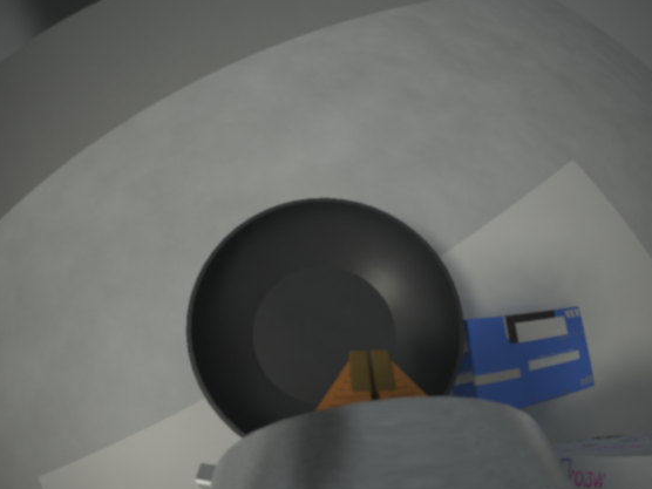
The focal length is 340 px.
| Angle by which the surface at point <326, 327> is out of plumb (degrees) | 90 |
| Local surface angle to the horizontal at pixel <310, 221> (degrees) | 55 |
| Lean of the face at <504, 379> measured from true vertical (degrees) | 90 |
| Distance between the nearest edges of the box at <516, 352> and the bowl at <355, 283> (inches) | 0.3 |
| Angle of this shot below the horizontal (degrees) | 62 |
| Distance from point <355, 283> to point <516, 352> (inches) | 3.9 |
